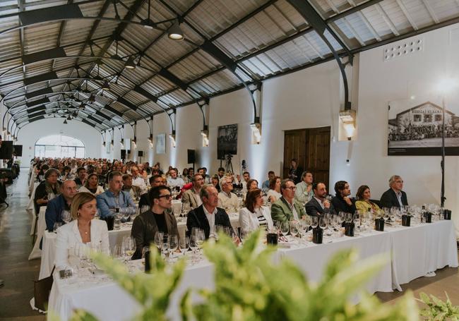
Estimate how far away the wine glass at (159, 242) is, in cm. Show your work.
Edges: (158, 231), (158, 249)
True size ≈ 14.5 cm
Apparent size = 249 - 231 = 18 px
Focal length ≈ 340 px
Distance from the camera = focal length × true size / apparent size = 340 × 14.5 / 18 = 273.9 cm
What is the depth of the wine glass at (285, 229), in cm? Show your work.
Edges: (285, 220), (285, 235)
True size ≈ 15.9 cm
Apparent size = 235 - 220 = 15 px
Distance from the camera = focal length × true size / apparent size = 340 × 15.9 / 15 = 360.4 cm
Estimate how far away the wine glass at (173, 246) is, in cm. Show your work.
Edges: (174, 235), (174, 257)
True size ≈ 18.7 cm
Apparent size = 257 - 235 = 22 px
Distance from the camera = focal length × true size / apparent size = 340 × 18.7 / 22 = 289.0 cm
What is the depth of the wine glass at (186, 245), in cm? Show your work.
Edges: (184, 236), (185, 255)
True size ≈ 17.2 cm
Apparent size = √((185 - 184)² + (255 - 236)²) = 19 px
Distance from the camera = focal length × true size / apparent size = 340 × 17.2 / 19 = 307.8 cm
